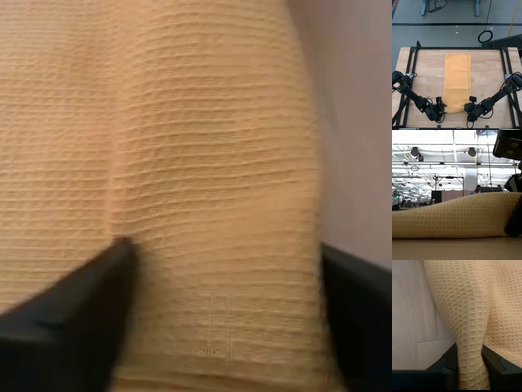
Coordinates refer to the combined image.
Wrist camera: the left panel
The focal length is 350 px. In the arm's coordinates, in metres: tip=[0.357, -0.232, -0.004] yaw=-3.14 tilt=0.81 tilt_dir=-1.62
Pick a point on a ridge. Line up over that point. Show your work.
Ridge: at (212, 218)
Going straight down, the gripper lands at: (216, 260)
Offset right in the image ≈ -0.003 m
Offset up in the image ≈ 0.008 m
Image right, in the arm's axes = (cos(yaw), sin(yaw)) = (cos(-3.14), sin(-3.14)) = (-1.000, -0.002)
Image up, in the arm's axes = (-sin(yaw), cos(yaw)) = (0.002, -1.000)
Move = offset right × image right + offset up × image up = -0.003 × (-1.000, -0.002) + 0.008 × (0.002, -1.000) = (0.003, -0.008) m
Target = tip + move = (0.357, -0.232) + (0.003, -0.008) = (0.360, -0.240) m
Length of the move = √(0.003² + (-0.008)²) = 0.009 m
Lined up to begin with (within 0.02 m)? 0.009 < 0.02, so yes
